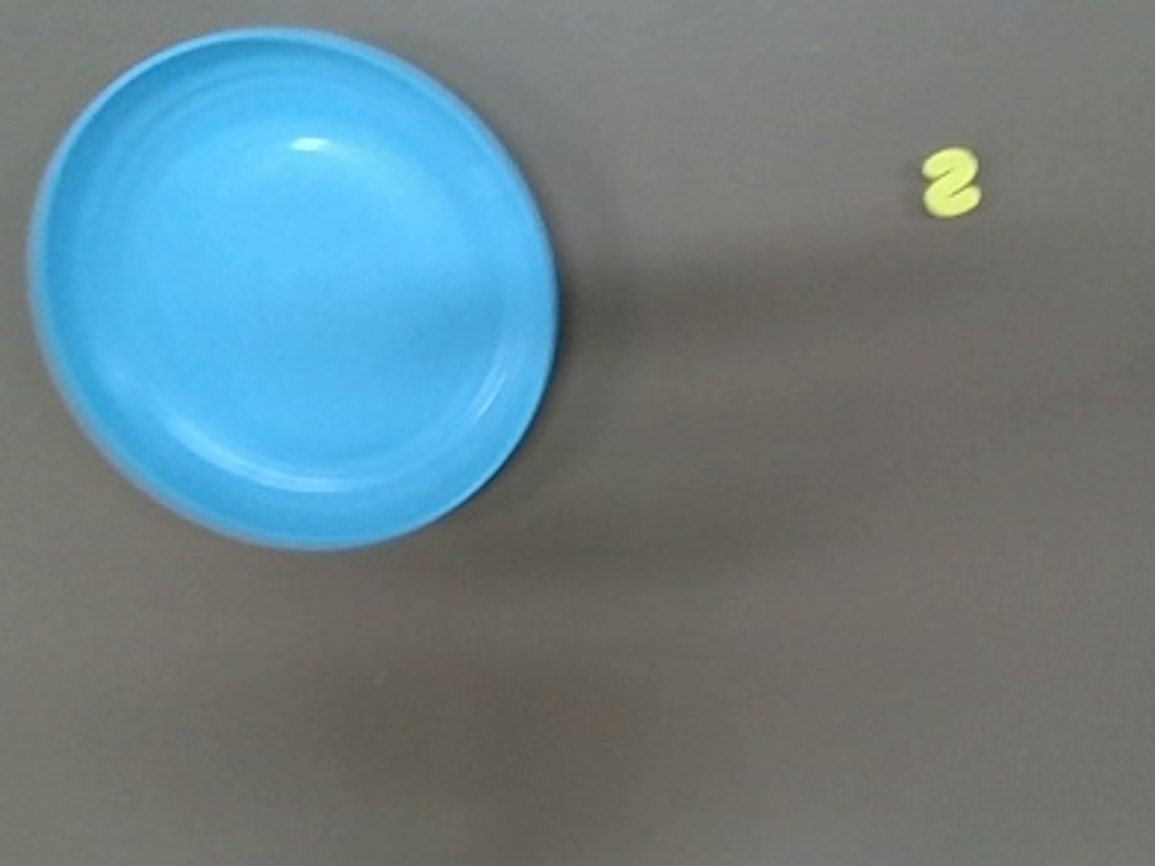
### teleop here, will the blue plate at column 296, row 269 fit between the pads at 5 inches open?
No.

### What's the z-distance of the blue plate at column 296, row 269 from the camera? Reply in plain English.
The range from the camera to the blue plate at column 296, row 269 is 44 centimetres.

